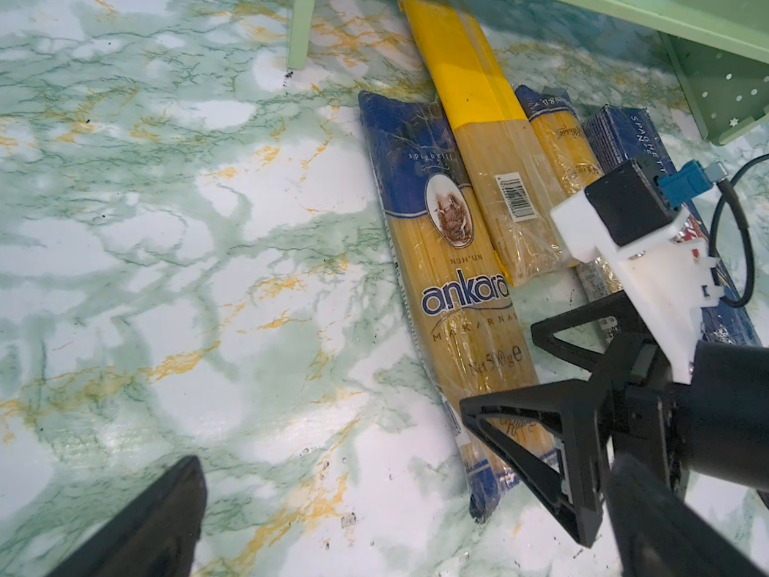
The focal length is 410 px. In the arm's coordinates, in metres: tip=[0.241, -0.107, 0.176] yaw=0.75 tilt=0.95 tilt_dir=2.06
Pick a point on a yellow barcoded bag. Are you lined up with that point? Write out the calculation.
Yellow barcoded bag: pixel (484, 109)
Spot straight below the gripper: (299, 460)
Gap right in the image ~ 0.120 m
Gap up in the image ~ 0.243 m
Image right, in the arm's axes = (cos(yaw), sin(yaw)) = (cos(0.75), sin(0.75)) = (0.732, 0.682)
Image up, in the arm's axes = (-sin(yaw), cos(yaw)) = (-0.682, 0.732)
Move = gap right * image right + gap up * image up = 0.120 * (0.732, 0.682) + 0.243 * (-0.682, 0.732) = (-0.078, 0.260) m
New position = tip + move = (0.241, -0.107) + (-0.078, 0.260) = (0.163, 0.153) m
Length of the move = sqrt((-0.078)**2 + 0.260**2) = 0.271 m
Lined up (within 0.02 m)? 0.271 >= 0.02, so no
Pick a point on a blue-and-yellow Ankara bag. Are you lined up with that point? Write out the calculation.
Blue-and-yellow Ankara bag: pixel (452, 281)
Spot straight below the gripper: (299, 460)
Gap right in the image ~ 0.085 m
Gap up in the image ~ 0.100 m
Image right, in the arm's axes = (cos(yaw), sin(yaw)) = (cos(0.75), sin(0.75)) = (0.732, 0.682)
Image up, in the arm's axes = (-sin(yaw), cos(yaw)) = (-0.682, 0.732)
Move = gap right * image right + gap up * image up = 0.085 * (0.732, 0.682) + 0.100 * (-0.682, 0.732) = (-0.006, 0.131) m
New position = tip + move = (0.241, -0.107) + (-0.006, 0.131) = (0.235, 0.024) m
Length of the move = sqrt((-0.006)**2 + 0.131**2) = 0.131 m
Lined up (within 0.02 m)? 0.131 >= 0.02, so no
